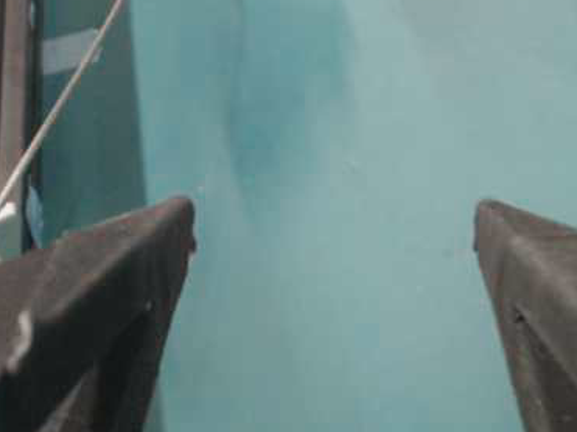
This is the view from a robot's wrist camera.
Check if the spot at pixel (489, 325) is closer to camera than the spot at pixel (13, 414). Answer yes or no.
No
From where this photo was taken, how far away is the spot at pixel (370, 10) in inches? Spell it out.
Fifteen inches
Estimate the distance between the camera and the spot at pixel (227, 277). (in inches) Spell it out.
Twelve inches
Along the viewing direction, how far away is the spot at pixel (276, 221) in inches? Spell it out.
Twelve inches
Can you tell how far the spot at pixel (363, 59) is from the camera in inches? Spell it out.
Fourteen inches
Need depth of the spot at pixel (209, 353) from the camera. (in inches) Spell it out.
Eleven inches
